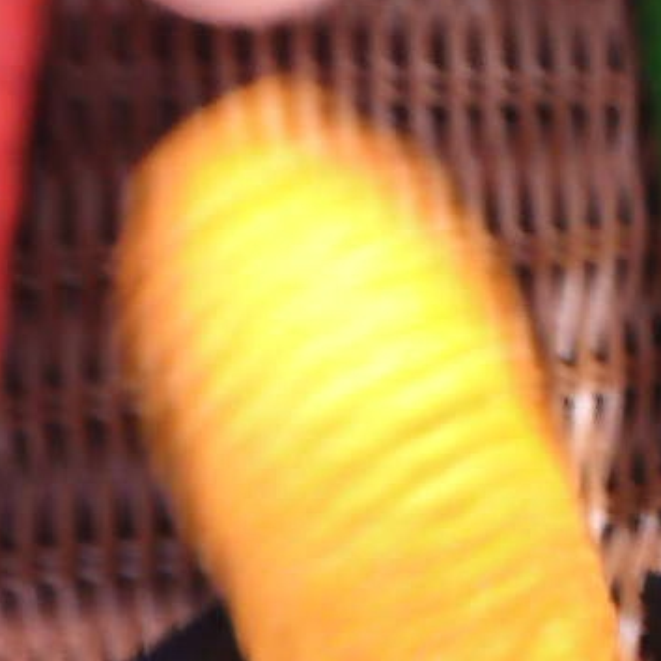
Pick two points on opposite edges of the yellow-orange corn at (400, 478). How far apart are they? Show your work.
Real size ≈ 4.4 cm
Endpoints: (193, 544), (553, 430)
Size in the image = sqrt((553 - 193)^2 + (544 - 430)^2) = 378 px
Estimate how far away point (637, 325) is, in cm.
13.7
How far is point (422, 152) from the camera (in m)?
0.13
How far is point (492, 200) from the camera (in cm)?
13.0
